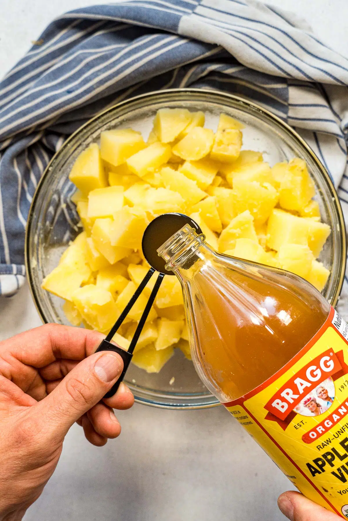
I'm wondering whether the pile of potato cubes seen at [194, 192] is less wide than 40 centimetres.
yep
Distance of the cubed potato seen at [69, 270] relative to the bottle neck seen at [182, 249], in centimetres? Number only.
12.5
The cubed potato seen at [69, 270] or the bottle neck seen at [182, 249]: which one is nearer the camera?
bottle neck
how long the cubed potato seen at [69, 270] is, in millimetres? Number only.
50
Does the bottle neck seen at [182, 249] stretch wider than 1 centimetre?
yep
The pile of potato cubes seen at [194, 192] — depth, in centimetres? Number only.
42.1
